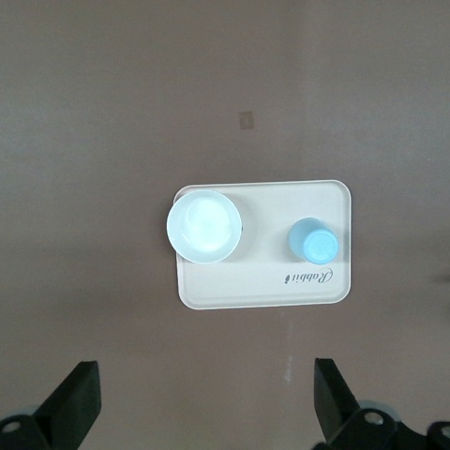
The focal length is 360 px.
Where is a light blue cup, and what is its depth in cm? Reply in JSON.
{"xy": [313, 243], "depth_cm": 55.5}
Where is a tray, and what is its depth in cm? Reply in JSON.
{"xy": [261, 274], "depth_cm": 64.6}
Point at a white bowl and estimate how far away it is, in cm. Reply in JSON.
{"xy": [204, 219], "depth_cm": 61.3}
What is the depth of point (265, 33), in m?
0.594
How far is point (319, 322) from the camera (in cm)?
66.1
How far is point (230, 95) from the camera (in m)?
0.606
